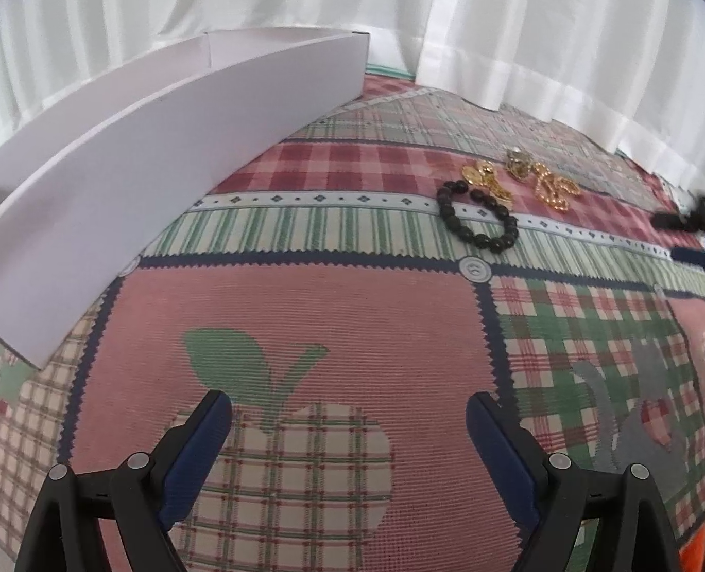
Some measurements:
Relative to the camera, the patchwork tablecloth at [350, 327] sits at a depth of 171 millimeters.
Looking through the camera, the surface at [352, 324] is about 172 millimeters away.
Measured from the camera, the farther of the apple motif at [283, 492] and the surface at [345, 367] is the surface at [345, 367].
Looking through the camera, the long white open box at [144, 173] is about 170 millimeters away.
